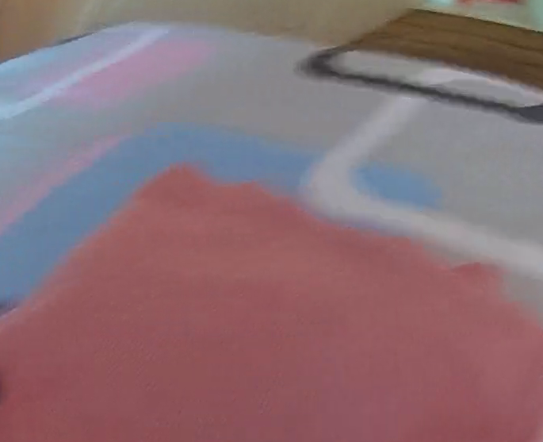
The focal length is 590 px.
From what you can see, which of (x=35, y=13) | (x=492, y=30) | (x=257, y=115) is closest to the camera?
(x=257, y=115)

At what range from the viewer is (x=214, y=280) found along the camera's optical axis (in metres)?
0.275

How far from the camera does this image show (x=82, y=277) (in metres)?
0.288

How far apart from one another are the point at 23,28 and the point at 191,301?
78.8cm

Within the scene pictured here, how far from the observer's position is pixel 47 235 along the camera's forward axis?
363 millimetres

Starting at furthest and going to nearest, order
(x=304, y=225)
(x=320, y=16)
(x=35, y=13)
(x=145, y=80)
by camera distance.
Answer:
(x=320, y=16) > (x=35, y=13) > (x=145, y=80) > (x=304, y=225)

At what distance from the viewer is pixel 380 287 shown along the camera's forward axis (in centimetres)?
25.9

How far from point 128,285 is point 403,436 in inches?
5.94

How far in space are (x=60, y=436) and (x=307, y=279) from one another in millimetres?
129

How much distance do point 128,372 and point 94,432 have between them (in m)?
0.031

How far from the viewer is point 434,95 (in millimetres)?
459

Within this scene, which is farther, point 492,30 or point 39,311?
point 492,30

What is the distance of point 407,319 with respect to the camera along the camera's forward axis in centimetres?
24.1

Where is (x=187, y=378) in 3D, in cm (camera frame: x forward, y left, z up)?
(23.2, 3.5, -6.2)

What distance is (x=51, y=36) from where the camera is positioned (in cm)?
91.0

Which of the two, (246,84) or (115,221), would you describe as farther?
(246,84)

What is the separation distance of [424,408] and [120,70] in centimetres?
47.7

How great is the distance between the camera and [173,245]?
299 mm

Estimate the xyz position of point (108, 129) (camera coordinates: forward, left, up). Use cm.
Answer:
(47.0, 13.4, 7.7)

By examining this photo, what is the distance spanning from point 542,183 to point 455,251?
9.4cm

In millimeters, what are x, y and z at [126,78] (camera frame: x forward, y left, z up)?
(550, 142, 139)

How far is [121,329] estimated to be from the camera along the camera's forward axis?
0.844 ft

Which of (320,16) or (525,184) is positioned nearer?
(525,184)
